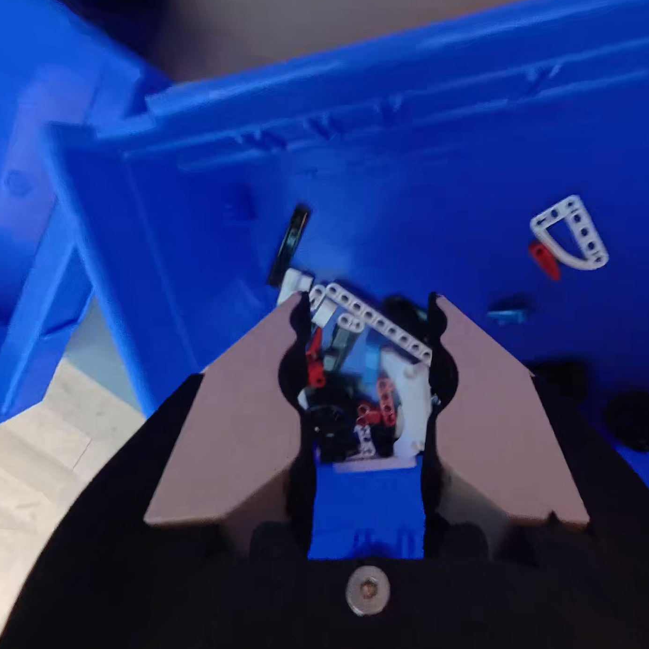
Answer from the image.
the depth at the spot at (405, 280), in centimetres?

20.5 centimetres

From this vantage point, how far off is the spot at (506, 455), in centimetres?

6.9 centimetres

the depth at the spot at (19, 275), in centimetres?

26.0 centimetres

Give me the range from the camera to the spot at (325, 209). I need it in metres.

0.203 metres

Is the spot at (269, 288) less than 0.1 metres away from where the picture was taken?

nope

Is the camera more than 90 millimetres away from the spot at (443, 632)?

nope

